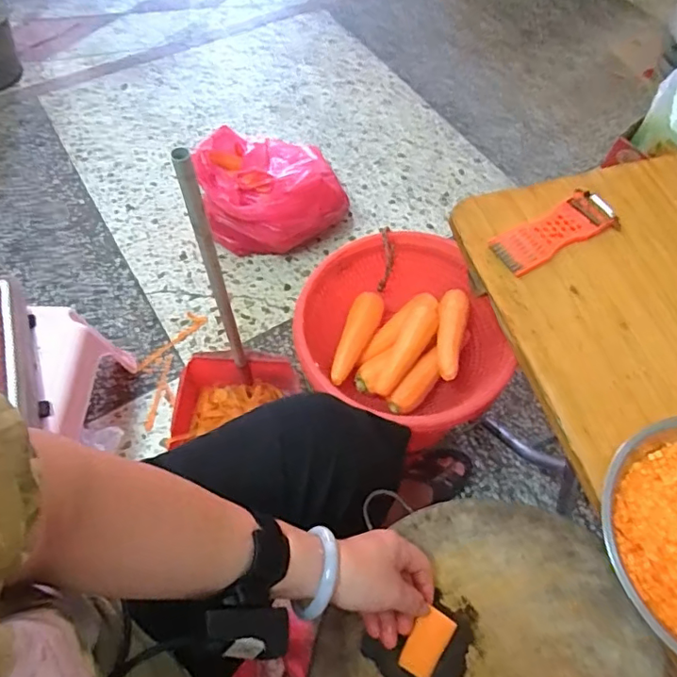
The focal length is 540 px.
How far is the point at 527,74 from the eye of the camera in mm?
1985

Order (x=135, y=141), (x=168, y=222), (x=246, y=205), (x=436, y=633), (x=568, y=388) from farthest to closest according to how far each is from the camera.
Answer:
1. (x=135, y=141)
2. (x=168, y=222)
3. (x=246, y=205)
4. (x=568, y=388)
5. (x=436, y=633)

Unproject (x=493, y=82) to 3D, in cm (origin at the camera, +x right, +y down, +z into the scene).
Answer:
(54.7, -90.3, 189.4)

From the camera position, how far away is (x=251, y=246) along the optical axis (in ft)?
4.43

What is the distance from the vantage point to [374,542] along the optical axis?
18.92 inches

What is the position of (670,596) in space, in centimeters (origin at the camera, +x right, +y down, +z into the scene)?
(26.5, 20.6, 42.9)

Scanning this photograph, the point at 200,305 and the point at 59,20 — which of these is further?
the point at 59,20

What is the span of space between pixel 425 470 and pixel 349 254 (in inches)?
17.89

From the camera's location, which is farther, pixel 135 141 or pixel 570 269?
pixel 135 141

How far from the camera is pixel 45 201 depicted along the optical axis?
145.2cm

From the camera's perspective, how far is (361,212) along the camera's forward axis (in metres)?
1.47

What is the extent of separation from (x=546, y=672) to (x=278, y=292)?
38.99 inches

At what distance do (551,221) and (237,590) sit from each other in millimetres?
547

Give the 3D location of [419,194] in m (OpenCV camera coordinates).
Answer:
(0.227, -0.405, 1.512)

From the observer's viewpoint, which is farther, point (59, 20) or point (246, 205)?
point (59, 20)

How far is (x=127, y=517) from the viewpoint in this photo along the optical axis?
34.3 centimetres

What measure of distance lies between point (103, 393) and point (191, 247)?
435 millimetres

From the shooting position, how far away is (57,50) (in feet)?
5.84

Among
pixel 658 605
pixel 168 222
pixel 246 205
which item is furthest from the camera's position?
pixel 168 222

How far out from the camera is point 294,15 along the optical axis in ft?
6.38

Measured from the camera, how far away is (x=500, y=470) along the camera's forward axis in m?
1.13

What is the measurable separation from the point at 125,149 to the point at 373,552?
1467 mm

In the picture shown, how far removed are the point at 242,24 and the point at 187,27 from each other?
0.646ft
